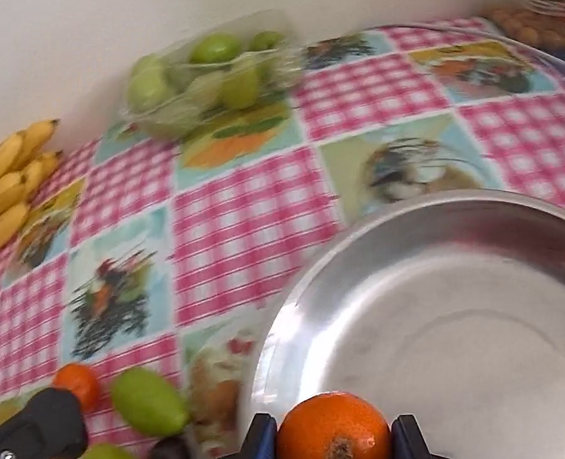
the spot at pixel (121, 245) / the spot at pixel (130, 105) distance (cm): 14.3
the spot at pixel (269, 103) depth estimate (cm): 37.0
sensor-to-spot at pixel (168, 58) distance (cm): 37.6
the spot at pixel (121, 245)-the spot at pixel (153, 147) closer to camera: spot at pixel (121, 245)
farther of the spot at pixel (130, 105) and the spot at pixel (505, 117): spot at pixel (130, 105)
